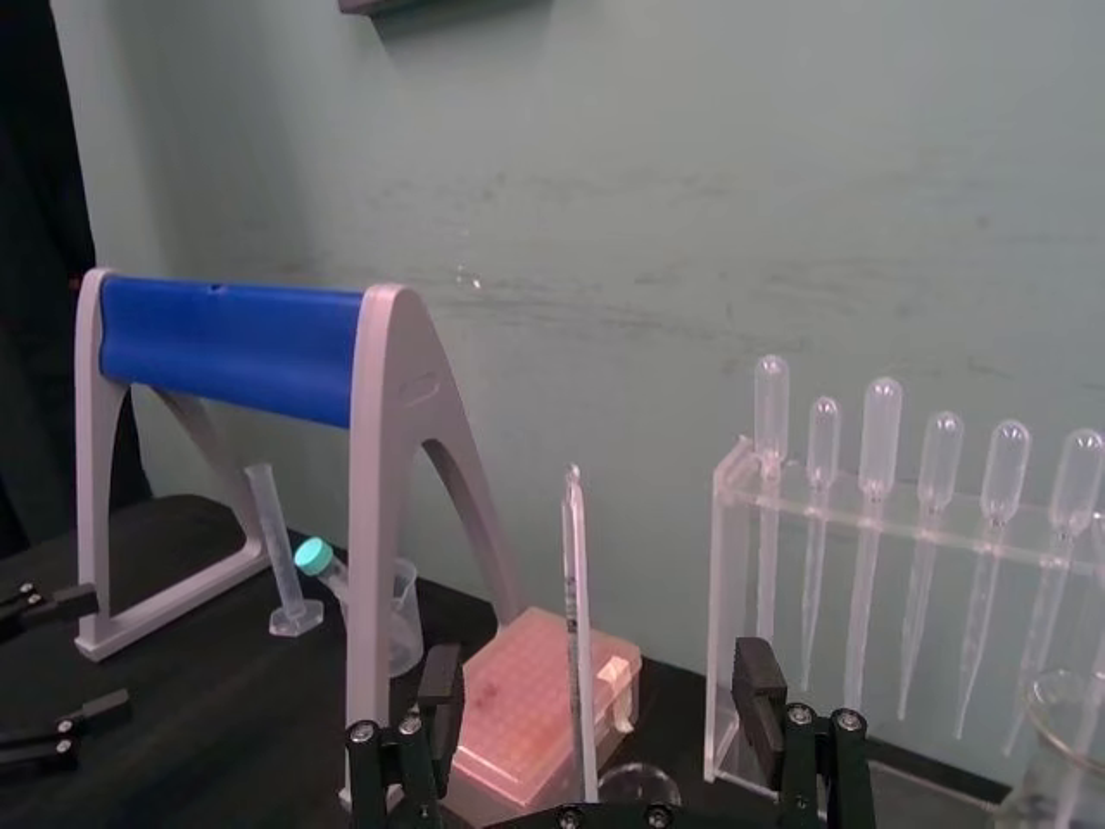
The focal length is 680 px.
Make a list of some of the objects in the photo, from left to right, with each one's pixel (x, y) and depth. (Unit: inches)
1. clear plastic beaker: [404, 631], 18.3 in
2. pink pipette tip box: [513, 757], 13.3 in
3. clear plastic pipette: [772, 373], 11.6 in
4. clear plastic pipette: [824, 434], 11.9 in
5. clear plastic pipette: [883, 405], 11.1 in
6. clear acrylic rack: [919, 622], 12.3 in
7. clear plastic pipette: [941, 446], 10.8 in
8. clear plastic pipette: [1009, 453], 10.3 in
9. clear plastic pipette: [1064, 518], 10.4 in

